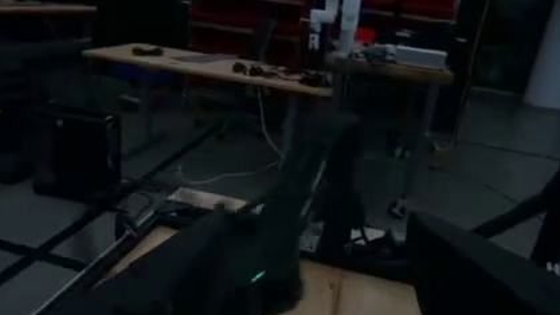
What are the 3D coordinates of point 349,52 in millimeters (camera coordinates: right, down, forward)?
(433, -647, 2693)

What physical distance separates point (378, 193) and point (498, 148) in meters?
1.931

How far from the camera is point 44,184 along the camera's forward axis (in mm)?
2585

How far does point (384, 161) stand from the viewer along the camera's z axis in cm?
341.8

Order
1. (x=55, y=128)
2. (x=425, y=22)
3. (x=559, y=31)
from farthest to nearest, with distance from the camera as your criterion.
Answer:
1. (x=559, y=31)
2. (x=425, y=22)
3. (x=55, y=128)

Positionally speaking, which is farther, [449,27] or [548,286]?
[449,27]

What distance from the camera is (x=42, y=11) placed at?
3341mm

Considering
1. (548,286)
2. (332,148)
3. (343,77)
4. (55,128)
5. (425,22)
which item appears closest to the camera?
(548,286)

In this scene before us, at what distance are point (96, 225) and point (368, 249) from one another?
1.894m

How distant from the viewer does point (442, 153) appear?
3.971 meters

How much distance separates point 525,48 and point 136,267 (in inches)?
215.33

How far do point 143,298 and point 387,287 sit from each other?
2.613 feet

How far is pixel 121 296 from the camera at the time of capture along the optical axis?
64mm

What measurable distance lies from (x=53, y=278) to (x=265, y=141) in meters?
2.127

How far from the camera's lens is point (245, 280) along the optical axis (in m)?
0.300

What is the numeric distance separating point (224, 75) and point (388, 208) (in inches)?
55.23

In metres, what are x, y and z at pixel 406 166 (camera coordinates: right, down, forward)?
(0.950, 0.071, 3.267)

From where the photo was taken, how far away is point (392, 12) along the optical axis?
3.680m

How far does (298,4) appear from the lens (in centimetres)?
386.3

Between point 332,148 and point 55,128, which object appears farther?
point 55,128

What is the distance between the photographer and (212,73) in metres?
2.900

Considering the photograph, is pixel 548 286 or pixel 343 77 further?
pixel 343 77

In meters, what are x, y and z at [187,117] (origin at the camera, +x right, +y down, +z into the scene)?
(-0.892, -0.387, 4.202)
